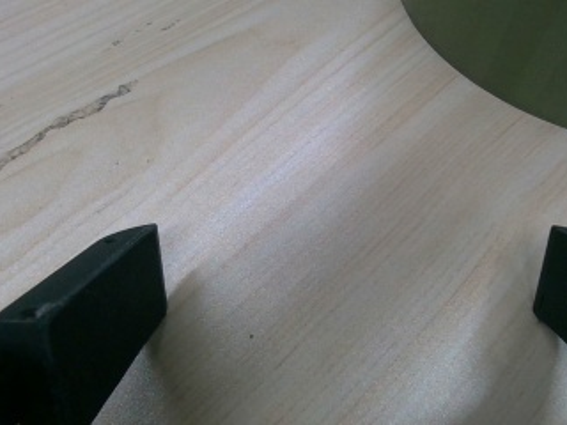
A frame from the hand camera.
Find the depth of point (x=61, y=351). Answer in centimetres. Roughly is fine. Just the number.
6

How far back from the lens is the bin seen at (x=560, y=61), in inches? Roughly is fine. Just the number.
4

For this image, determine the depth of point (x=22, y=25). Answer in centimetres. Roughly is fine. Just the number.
15

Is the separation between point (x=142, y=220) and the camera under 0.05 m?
nope

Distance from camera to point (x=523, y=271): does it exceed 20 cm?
nope

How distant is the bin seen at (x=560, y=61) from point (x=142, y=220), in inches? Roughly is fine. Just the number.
5

